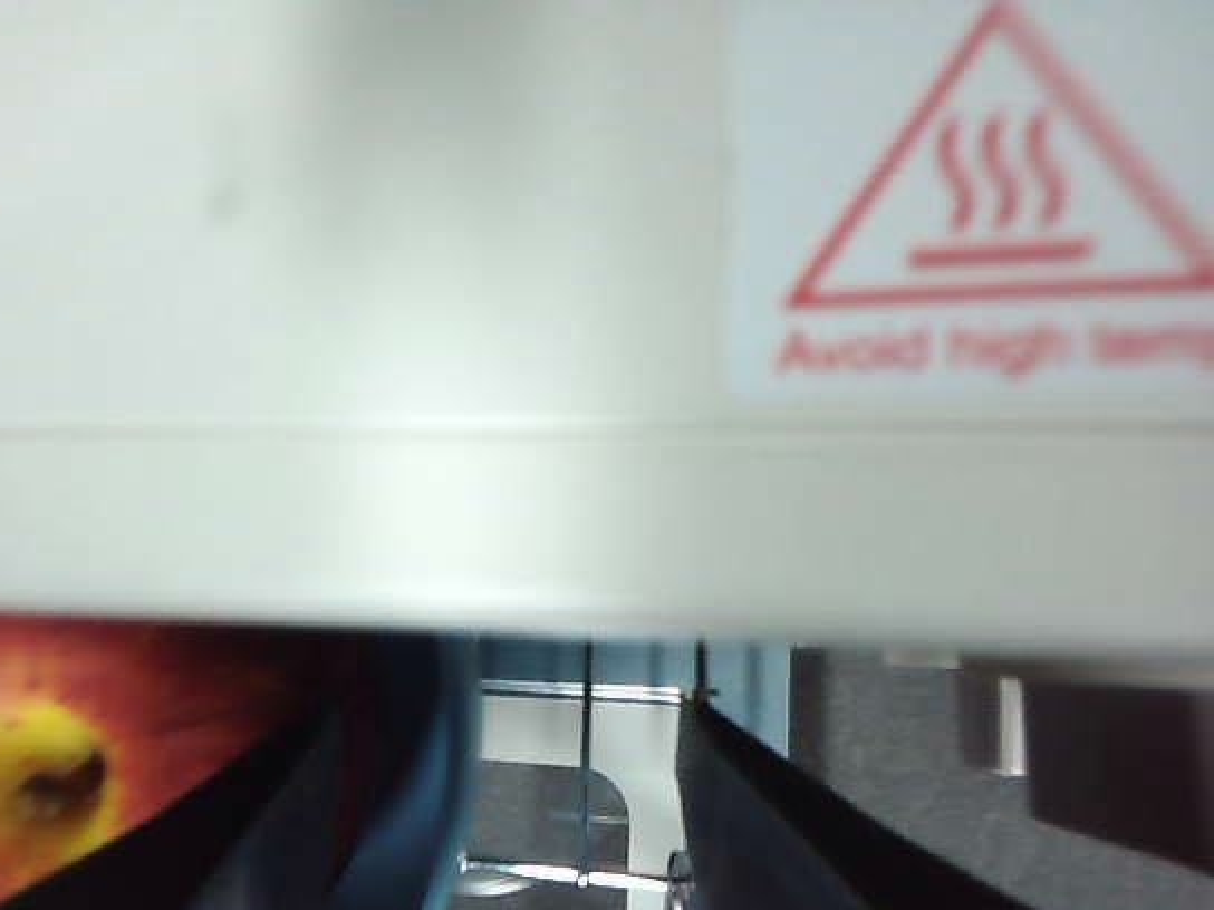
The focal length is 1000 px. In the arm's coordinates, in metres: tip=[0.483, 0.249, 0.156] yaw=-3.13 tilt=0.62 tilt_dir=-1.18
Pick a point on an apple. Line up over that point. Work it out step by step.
Apple: pixel (21, 737)
Where the gripper would land: (643, 730)
Error right in the image: about -0.063 m
Error up in the image: about -0.002 m
Image right, in the arm's axes = (cos(yaw), sin(yaw)) = (cos(-3.13), sin(-3.13)) = (-1.000, -0.012)
Image up, in the arm's axes = (-sin(yaw), cos(yaw)) = (0.012, -1.000)
Move = error right * image right + error up * image up = -0.063 * (-1.000, -0.012) + (-0.002) * (0.012, -1.000) = (0.063, 0.003) m
New position = tip + move = (0.483, 0.249) + (0.063, 0.003) = (0.546, 0.252) m
Distance to move = sqrt(0.063^2 + 0.003^2) = 0.063 m
Already lined up (within 0.02 m)? 0.063 >= 0.02, so no
